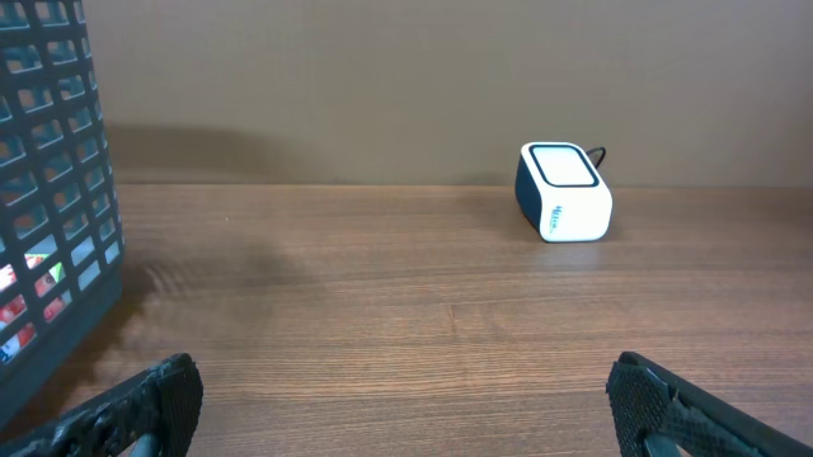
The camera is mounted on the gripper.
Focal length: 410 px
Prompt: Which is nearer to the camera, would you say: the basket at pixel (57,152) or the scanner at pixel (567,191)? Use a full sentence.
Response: Depth-wise, of the basket at pixel (57,152) and the scanner at pixel (567,191), the nearer is the basket.

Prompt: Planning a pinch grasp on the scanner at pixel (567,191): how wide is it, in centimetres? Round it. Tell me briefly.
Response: The scanner at pixel (567,191) measures 12 centimetres across.

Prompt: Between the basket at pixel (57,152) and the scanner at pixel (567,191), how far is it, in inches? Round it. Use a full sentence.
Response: From the scanner at pixel (567,191) to the basket at pixel (57,152) it is 18 inches.

